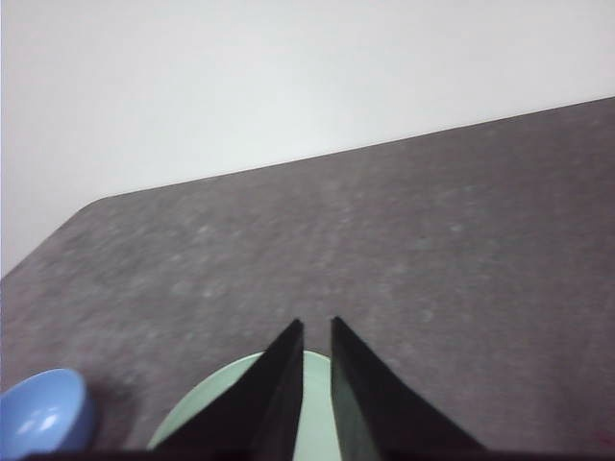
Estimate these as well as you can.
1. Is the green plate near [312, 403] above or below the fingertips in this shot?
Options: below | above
below
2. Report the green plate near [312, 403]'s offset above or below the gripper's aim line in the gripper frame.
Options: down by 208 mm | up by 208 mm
down by 208 mm
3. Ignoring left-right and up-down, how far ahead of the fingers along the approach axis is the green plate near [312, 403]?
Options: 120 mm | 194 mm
194 mm
